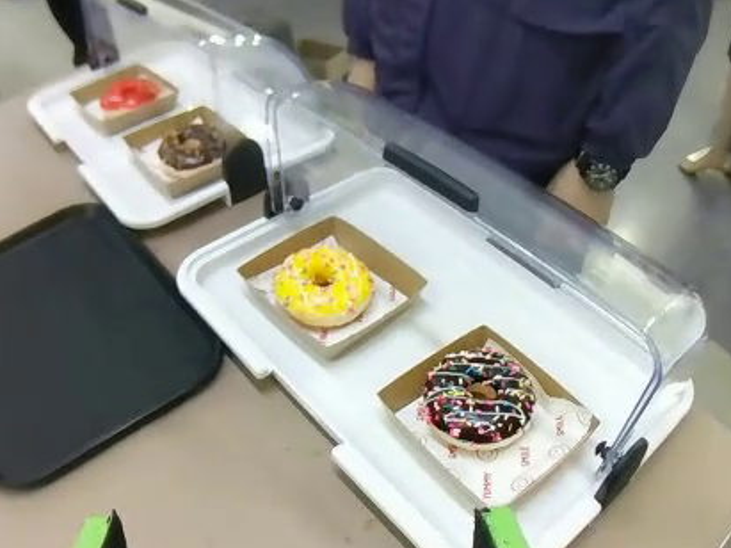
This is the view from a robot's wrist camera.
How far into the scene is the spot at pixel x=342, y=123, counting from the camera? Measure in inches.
21.1 in
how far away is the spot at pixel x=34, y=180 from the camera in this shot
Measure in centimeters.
80.1 cm
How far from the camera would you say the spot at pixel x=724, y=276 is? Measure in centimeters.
197.2 cm
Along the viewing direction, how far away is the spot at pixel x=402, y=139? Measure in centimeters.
50.3 cm
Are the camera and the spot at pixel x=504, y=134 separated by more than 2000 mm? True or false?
false
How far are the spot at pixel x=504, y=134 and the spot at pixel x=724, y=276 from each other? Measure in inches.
62.6 in
